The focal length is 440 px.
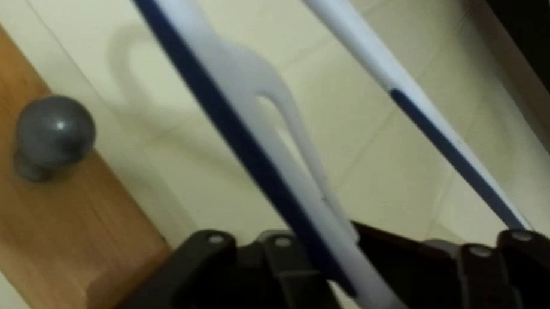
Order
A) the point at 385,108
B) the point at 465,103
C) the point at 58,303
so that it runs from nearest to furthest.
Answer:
the point at 58,303
the point at 385,108
the point at 465,103

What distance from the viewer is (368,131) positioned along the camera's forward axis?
0.369 m

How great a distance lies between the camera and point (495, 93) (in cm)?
64.0

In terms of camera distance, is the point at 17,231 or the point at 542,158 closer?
the point at 17,231

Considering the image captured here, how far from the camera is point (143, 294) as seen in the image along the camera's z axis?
0.327 feet

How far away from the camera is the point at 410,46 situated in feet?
1.692

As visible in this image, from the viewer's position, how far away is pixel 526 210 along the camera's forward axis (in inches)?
20.97

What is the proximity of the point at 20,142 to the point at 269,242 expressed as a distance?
72 mm

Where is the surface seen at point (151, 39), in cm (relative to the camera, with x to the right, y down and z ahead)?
(-7.0, -6.5, 24.5)

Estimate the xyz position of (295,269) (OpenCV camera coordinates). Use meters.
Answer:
(0.005, 0.029, 0.111)

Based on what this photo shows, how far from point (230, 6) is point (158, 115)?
126mm

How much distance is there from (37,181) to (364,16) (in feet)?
1.322

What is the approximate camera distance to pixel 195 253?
0.119 metres

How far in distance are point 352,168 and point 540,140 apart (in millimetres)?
487

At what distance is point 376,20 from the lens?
0.482 meters

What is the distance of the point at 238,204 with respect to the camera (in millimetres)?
236
